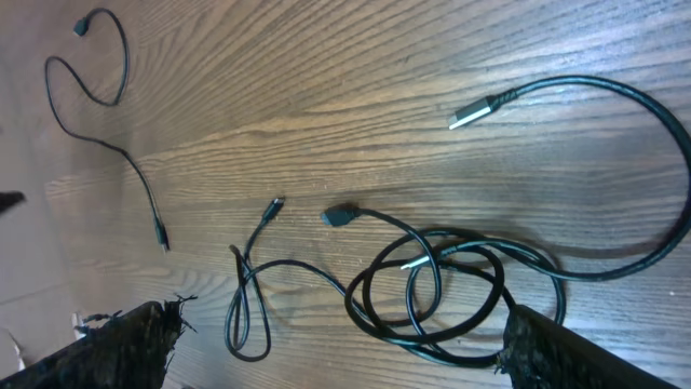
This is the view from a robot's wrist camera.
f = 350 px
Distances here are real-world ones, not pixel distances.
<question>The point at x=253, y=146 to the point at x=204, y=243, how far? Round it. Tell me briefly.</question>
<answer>I get 16 centimeters.</answer>
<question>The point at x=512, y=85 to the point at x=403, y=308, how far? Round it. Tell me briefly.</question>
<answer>I get 18 centimeters.</answer>
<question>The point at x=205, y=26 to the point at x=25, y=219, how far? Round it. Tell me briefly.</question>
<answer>I get 68 centimeters.</answer>
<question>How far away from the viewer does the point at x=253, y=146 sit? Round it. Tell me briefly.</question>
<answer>I'd say 35 centimeters.</answer>
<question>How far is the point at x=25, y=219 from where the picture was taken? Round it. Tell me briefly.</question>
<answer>About 73 centimeters from the camera.</answer>
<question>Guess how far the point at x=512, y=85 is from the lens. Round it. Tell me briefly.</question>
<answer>Depth: 21 centimeters.</answer>
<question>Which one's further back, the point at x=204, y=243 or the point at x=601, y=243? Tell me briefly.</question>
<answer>Farther: the point at x=204, y=243</answer>
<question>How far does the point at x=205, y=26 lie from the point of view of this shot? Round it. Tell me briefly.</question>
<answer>I'd estimate 35 centimeters.</answer>
